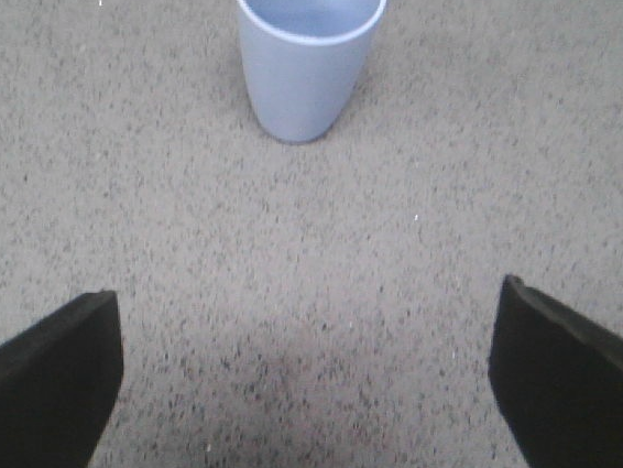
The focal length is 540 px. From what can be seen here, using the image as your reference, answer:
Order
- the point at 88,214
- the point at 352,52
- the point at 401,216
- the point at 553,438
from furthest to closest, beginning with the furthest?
the point at 401,216 → the point at 88,214 → the point at 352,52 → the point at 553,438

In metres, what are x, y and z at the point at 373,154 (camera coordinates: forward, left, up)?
(0.356, -0.041, 0.053)

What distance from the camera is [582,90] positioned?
39.9 cm

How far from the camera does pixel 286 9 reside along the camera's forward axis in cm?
31.5

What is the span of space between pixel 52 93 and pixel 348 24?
0.20m

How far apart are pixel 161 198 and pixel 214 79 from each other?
9.8 cm

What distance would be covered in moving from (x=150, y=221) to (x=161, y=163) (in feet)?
0.13

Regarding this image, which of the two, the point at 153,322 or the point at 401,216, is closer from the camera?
the point at 153,322

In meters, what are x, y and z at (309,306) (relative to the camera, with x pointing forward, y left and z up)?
(0.309, 0.001, -0.041)

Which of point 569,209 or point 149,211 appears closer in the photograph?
point 149,211

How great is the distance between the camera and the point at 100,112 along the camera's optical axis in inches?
13.66

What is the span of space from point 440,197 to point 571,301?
0.10 m

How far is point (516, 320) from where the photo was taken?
3.79 inches

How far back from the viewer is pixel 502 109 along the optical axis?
1.261 feet

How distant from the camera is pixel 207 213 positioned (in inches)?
12.82

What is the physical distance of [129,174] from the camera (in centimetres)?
33.1

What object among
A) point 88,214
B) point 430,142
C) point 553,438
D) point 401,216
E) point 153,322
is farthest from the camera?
point 430,142

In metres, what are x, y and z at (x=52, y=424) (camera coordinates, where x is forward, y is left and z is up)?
(0.080, 0.037, -0.027)

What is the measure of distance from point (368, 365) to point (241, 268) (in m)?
0.09

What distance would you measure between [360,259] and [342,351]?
5.6 cm

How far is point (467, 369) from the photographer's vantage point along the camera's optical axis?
305mm

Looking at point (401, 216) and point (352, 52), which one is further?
point (401, 216)

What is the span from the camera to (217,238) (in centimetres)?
32.0
